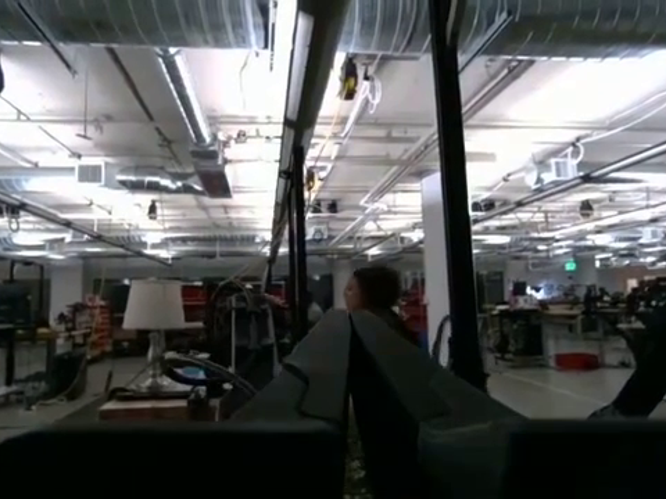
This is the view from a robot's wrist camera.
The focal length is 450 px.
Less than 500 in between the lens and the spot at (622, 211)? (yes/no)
yes
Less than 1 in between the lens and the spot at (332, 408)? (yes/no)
no
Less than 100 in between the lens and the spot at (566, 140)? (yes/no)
no
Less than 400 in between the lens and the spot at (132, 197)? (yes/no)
yes
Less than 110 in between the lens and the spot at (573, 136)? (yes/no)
no
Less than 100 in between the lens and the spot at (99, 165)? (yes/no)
no
